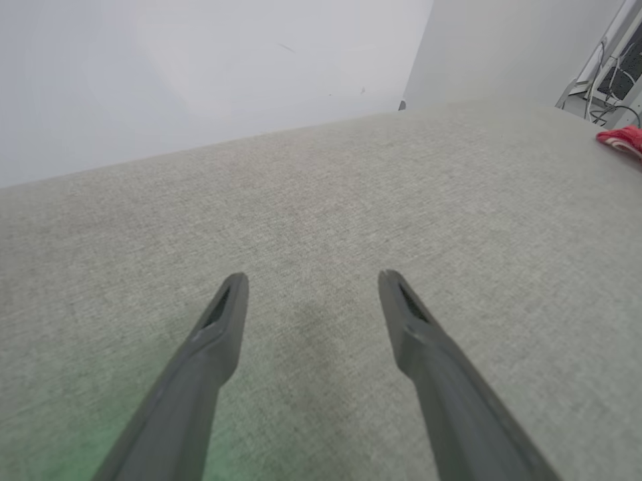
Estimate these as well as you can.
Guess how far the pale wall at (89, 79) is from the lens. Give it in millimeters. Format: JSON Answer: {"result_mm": 257}
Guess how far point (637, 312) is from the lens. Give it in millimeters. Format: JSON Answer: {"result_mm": 156}
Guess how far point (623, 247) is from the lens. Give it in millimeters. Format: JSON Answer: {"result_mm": 193}
